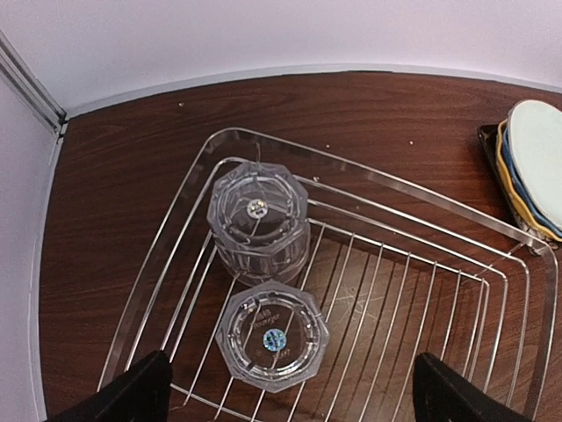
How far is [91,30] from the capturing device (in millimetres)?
275

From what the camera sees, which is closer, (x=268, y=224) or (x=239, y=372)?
(x=239, y=372)

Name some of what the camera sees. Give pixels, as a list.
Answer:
- large silver wire dish rack (421,291)

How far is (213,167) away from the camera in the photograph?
1.086ft

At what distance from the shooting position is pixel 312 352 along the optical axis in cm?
16.1

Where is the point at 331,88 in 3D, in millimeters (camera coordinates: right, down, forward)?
(58, -181, 378)

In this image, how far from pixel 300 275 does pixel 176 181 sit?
0.578 feet

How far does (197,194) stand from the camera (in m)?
0.319

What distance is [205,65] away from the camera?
38.0cm

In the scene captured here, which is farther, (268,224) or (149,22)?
(149,22)

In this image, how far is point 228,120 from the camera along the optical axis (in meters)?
0.356

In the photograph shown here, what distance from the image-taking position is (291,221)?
7.46 inches

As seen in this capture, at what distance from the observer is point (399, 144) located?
0.346 m

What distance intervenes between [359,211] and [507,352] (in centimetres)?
24.6

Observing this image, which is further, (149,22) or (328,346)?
(149,22)

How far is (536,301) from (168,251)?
1.466ft

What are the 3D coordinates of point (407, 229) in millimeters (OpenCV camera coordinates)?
(130, 10, 306)

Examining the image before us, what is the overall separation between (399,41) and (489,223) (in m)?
0.294
